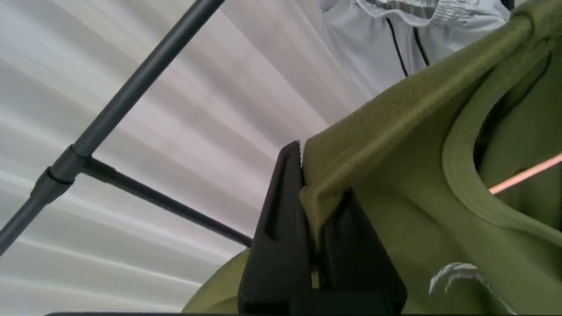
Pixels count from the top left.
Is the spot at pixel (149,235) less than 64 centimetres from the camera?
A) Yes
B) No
B
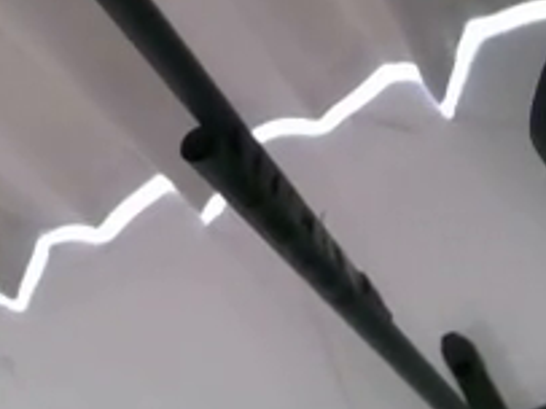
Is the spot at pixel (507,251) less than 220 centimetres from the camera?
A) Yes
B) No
A
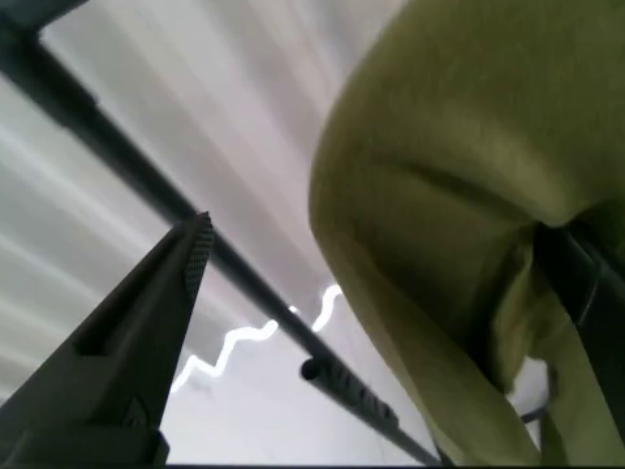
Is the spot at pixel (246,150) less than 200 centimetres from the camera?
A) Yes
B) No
A
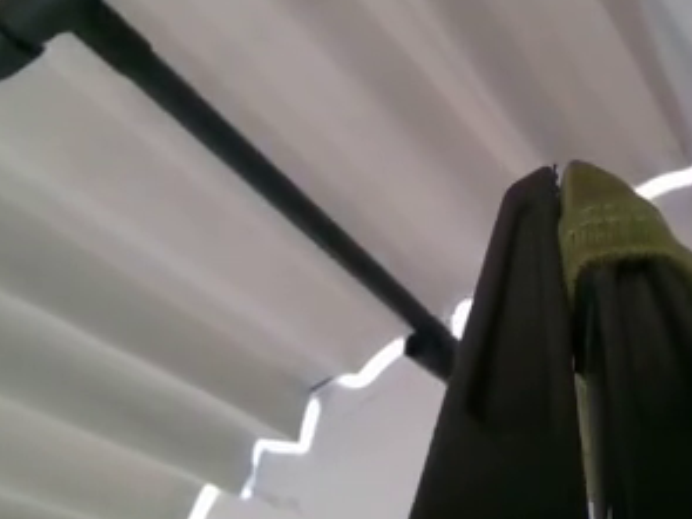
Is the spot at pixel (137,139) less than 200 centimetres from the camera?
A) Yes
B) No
A
